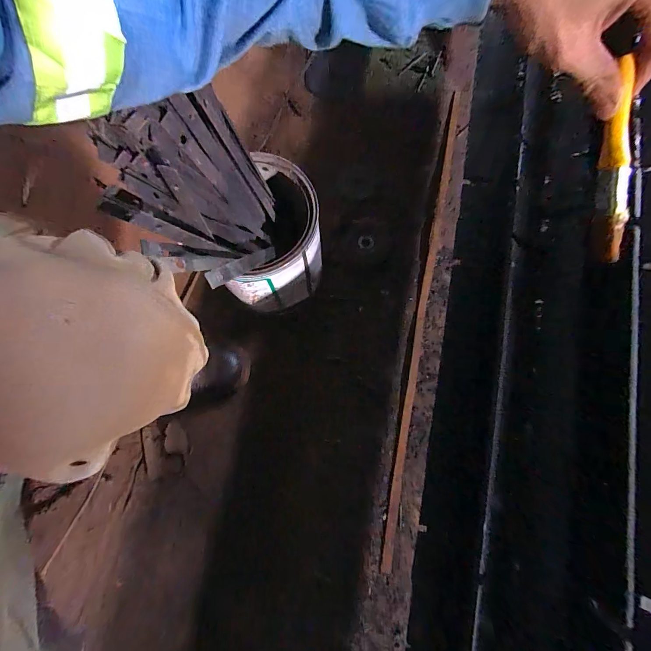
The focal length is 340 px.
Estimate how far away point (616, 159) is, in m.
0.248
